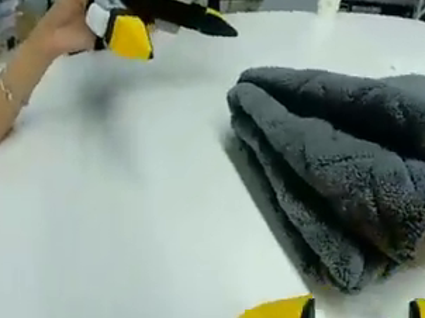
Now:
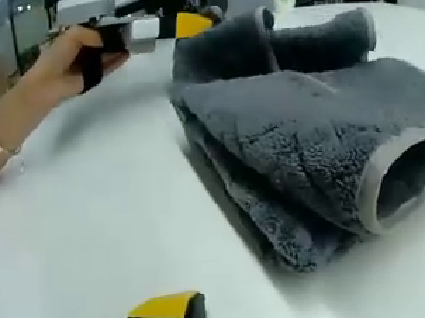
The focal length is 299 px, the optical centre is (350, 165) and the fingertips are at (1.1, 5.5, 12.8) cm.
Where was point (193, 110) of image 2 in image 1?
[248, 111]
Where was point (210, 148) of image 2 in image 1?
[264, 154]
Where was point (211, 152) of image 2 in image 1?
[265, 159]
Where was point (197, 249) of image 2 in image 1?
[237, 251]
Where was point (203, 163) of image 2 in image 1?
[246, 163]
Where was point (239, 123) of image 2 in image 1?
[308, 142]
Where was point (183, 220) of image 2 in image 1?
[223, 217]
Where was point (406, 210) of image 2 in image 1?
out of view
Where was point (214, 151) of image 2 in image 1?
[269, 158]
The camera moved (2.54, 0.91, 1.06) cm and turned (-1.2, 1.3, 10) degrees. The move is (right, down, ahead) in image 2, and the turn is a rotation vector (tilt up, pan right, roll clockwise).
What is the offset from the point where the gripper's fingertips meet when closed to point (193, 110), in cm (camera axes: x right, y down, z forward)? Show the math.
Match in image 1: (248, 111)
Lens distortion: too large to triangulate
Estimated depth ≈ 16.6 cm
Right of the camera ≈ -9.8 cm
Down from the camera ≈ -3.5 cm
Offset = (right, down, depth) − fingertips = (-9.8, -3.5, 16.6) − (1.1, 5.5, 12.8) = (-10.9, -9.0, 3.8) cm
If I closed now, would that point be between the fingertips? no
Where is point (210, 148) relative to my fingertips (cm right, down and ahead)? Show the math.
Match in image 1: (264, 154)
Lens distortion: too large to triangulate
Estimated depth ≈ 15.9 cm
Right of the camera ≈ -8.1 cm
Down from the camera ≈ -1.0 cm
Offset = (right, down, depth) − fingertips = (-8.1, -1.0, 15.9) − (1.1, 5.5, 12.8) = (-9.2, -6.5, 3.1) cm
If I closed now, would that point be between the fingertips? no
